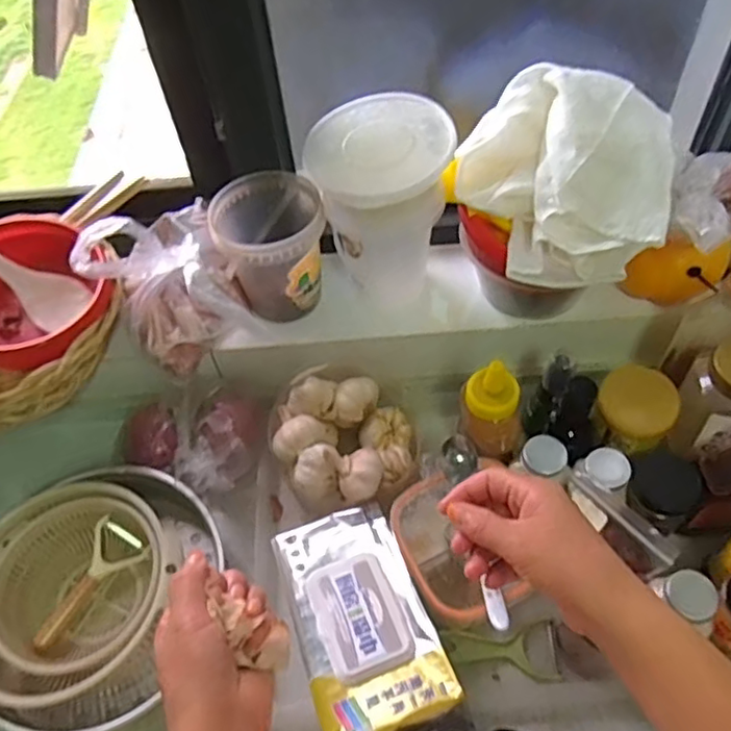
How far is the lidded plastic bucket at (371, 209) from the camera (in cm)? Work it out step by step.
Opposite edges: (380, 92), (380, 302)
True span ≈ 22.3 cm
Span in pixels = 302 − 92 = 210 px
Focal length ≈ 660 px
Distance from the camera = focal length × true span / span in pixels = 660 × 22.3 / 210 = 70.1 cm
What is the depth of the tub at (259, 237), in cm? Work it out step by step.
Opposite edges: (270, 170), (270, 321)
True span ≈ 16.8 cm
Span in pixels = 321 − 170 = 151 px
Distance from the camera = focal length × true span / span in pixels = 660 × 16.8 / 151 = 73.4 cm
